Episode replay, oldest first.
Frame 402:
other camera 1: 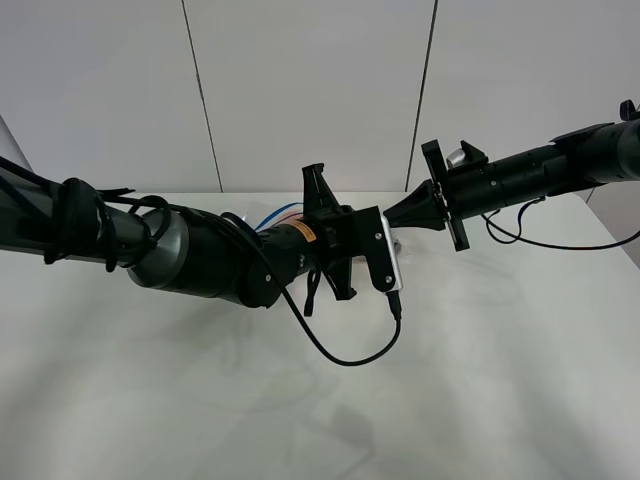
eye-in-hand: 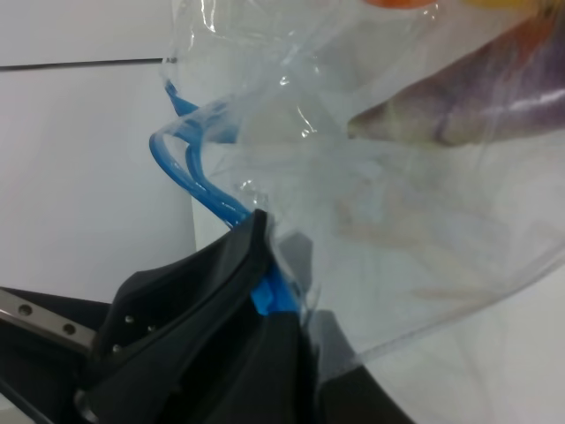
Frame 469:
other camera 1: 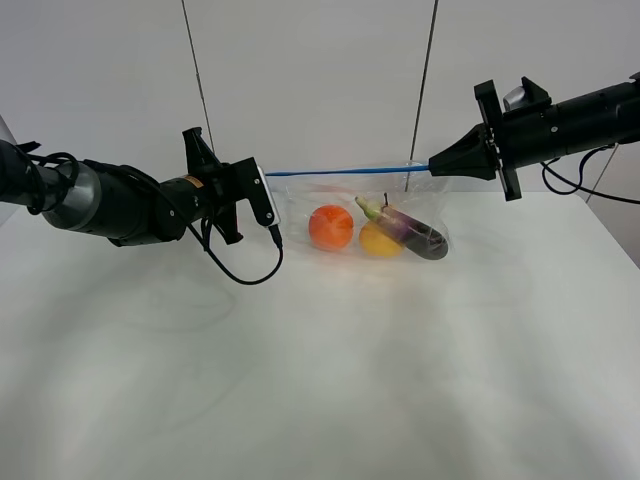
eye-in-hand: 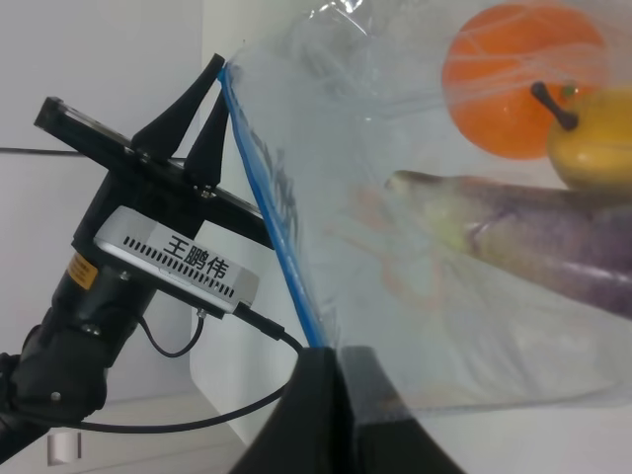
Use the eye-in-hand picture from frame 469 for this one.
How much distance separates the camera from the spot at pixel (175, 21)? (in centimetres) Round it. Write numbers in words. eighty-five centimetres
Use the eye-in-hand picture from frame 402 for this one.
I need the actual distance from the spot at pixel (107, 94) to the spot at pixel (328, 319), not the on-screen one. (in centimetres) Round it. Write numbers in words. seventy-six centimetres
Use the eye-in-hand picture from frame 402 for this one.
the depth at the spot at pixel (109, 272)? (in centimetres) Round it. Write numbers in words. ninety centimetres
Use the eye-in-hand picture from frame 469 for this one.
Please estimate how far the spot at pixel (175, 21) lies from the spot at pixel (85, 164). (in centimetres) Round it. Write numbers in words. twenty-four centimetres
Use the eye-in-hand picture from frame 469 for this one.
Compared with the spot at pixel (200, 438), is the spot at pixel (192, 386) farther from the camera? no
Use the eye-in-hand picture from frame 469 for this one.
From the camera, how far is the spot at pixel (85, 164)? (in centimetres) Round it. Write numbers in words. eighty-five centimetres
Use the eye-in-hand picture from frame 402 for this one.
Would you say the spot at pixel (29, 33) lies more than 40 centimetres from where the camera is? yes
